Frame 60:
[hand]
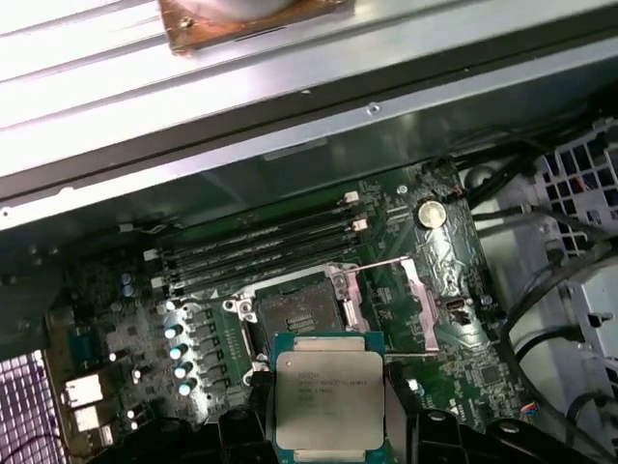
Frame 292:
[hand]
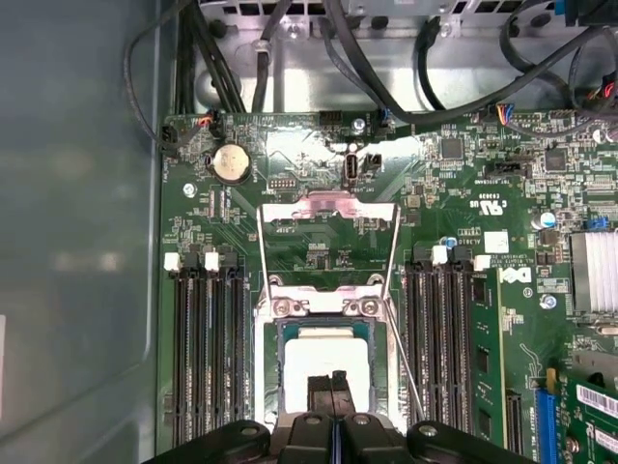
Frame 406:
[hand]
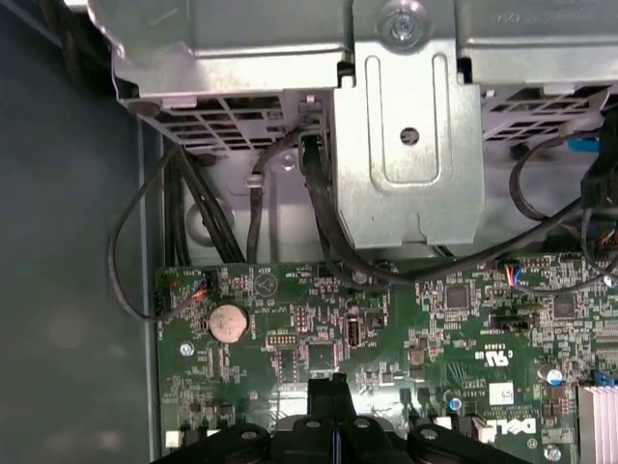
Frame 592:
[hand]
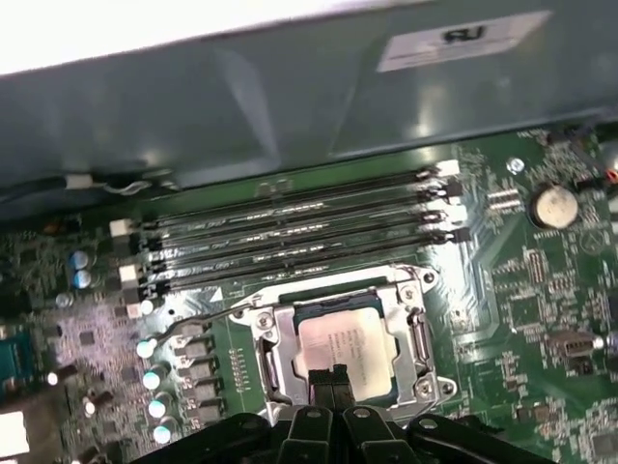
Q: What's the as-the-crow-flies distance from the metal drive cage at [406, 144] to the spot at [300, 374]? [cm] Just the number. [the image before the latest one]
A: 13.7
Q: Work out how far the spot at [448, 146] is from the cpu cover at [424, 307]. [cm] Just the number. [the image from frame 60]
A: 11.5
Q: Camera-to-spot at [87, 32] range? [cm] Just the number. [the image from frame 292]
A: 15.0
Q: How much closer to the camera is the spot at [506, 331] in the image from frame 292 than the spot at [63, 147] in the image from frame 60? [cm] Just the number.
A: 10.4
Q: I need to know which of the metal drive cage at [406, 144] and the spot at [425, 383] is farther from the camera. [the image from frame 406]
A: spot at [425, 383]
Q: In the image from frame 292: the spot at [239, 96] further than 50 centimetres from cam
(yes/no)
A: no
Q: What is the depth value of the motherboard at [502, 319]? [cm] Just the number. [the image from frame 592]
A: 18.9
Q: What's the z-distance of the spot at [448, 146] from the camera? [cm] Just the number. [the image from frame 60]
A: 26.5
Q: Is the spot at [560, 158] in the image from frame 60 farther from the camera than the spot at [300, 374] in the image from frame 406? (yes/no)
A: yes
